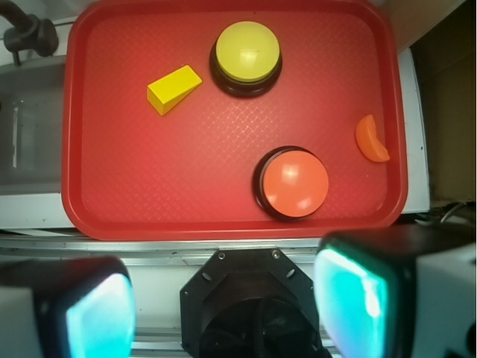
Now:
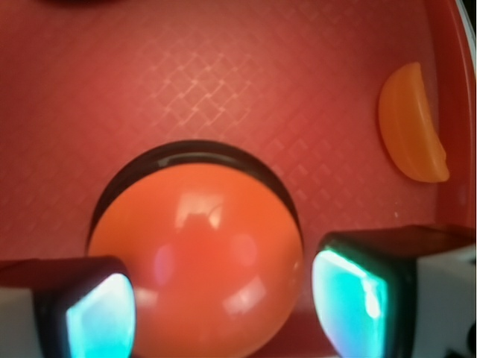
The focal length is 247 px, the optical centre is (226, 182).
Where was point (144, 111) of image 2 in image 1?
[268, 137]
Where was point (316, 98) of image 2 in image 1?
[330, 130]
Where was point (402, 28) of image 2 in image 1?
[366, 100]
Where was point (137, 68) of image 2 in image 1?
[265, 122]
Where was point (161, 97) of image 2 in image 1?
[274, 132]
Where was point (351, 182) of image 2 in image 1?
[346, 162]
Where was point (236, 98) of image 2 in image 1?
[300, 131]
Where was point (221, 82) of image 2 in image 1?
[295, 126]
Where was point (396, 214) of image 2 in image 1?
[367, 175]
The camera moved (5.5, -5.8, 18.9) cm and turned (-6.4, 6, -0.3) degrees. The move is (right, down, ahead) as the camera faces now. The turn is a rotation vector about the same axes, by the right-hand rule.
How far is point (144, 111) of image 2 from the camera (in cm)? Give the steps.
Same point in image 1: (268, 137)
Lens distortion: small
Corrected for the turn = (268, 137) rotated by (6.4, -6, 0.3) degrees = (243, 109)
Shift in x = 243 - 144 = 99 px
Pixels from centre = 243 - 226 = 17 px
Depth = (focal length * move right - pixels from centre * move ahead) / shift = (247 * 5.5 - 17 * 18.9) / 99 = (1358.5 - 321.3) / 99 = 1037.2 / 99 = 10.5 cm
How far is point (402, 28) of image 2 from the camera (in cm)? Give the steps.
Same point in image 1: (366, 100)
Lens distortion: too large to triangulate
Estimated depth ~ 11.6 cm
